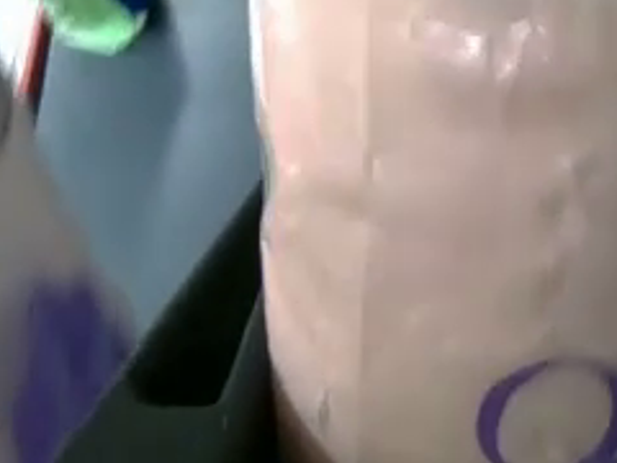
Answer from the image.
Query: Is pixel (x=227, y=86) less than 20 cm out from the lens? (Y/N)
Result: N.
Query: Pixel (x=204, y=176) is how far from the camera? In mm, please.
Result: Somewhere near 389 mm.
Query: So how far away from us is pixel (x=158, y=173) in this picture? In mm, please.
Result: It's roughly 396 mm from the lens.
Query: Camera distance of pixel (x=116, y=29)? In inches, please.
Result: 19.2 in or so.
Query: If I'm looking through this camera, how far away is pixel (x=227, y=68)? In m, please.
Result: Somewhere near 0.451 m.
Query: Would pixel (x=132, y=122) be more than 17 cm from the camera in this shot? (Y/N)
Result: Y.
